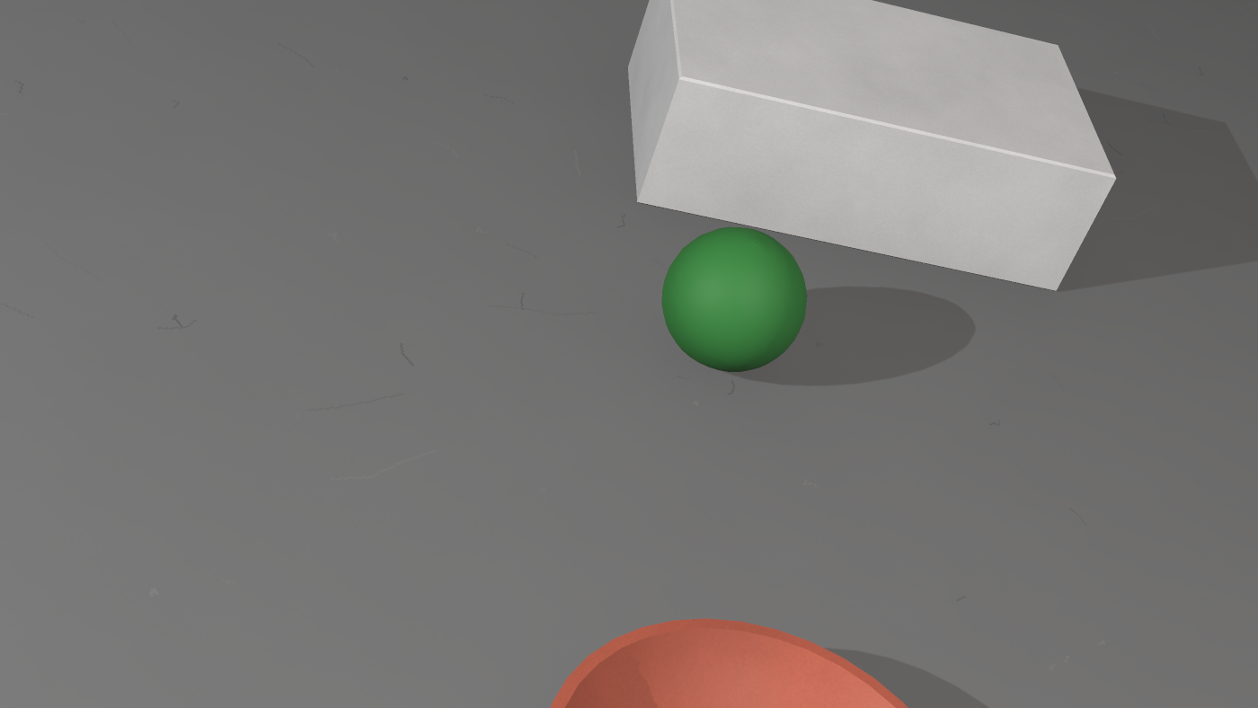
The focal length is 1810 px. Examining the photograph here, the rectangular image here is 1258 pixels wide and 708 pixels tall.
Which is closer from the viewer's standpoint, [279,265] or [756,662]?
[756,662]

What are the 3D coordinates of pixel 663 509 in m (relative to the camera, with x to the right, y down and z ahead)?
(0.009, 0.042, 0.488)

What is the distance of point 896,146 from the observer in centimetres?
58.8

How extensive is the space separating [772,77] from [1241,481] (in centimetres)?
19.7

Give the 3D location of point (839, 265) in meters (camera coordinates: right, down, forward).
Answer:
(0.070, -0.030, 0.605)

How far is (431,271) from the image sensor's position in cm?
54.0

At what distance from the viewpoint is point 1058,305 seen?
623 millimetres

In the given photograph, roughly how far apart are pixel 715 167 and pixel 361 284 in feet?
0.43

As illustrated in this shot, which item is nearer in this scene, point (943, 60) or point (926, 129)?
point (926, 129)

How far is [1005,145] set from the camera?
595 mm

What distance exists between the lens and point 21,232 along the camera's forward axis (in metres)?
0.50

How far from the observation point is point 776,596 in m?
0.47

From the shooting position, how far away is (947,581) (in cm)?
49.8

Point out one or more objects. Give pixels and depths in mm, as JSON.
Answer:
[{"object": "box", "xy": [868, 132], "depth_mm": 585}]

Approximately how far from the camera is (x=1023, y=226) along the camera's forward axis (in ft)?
2.00

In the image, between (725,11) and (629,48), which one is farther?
(629,48)

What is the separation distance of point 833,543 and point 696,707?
8.6 cm

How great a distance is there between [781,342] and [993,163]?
0.391 feet
